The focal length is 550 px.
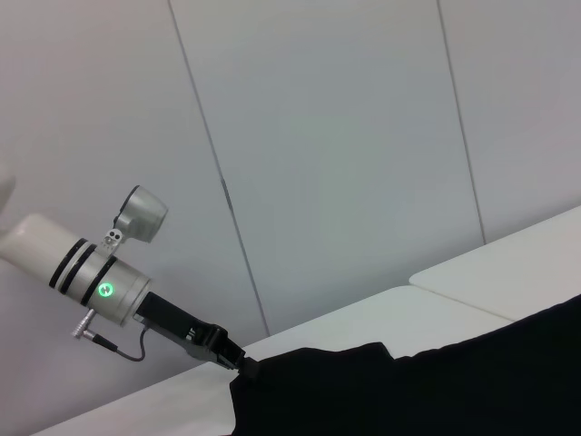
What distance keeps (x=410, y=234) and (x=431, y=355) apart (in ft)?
1.042

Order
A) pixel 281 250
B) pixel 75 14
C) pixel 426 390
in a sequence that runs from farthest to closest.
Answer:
1. pixel 281 250
2. pixel 75 14
3. pixel 426 390

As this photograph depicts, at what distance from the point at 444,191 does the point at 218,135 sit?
370 mm

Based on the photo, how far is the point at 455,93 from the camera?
858 millimetres

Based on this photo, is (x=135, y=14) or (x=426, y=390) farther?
(x=135, y=14)

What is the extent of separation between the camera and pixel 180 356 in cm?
78.1

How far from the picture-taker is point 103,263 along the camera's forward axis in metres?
0.521

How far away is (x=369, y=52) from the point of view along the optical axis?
31.86 inches

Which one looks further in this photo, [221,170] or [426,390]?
[221,170]

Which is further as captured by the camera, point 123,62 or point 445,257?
point 445,257

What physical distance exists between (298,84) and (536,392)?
50.4 centimetres

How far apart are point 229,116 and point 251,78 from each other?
0.200ft

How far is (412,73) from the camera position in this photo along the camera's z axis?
83.3cm

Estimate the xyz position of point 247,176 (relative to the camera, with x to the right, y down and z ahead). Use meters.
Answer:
(-0.069, -0.062, 0.785)

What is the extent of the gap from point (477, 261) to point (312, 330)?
10.84 inches

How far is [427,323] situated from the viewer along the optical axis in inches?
26.23

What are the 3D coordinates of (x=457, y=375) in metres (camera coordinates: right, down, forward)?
(0.155, 0.149, 0.532)

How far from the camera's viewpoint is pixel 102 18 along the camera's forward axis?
70.1 cm

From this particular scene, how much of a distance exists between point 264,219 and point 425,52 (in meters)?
0.349

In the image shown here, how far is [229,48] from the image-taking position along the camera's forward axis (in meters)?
0.752

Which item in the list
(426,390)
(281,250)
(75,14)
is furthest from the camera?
(281,250)

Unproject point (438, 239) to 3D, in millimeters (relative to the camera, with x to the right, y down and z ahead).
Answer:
(229, 31, 889)

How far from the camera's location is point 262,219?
80.0 cm
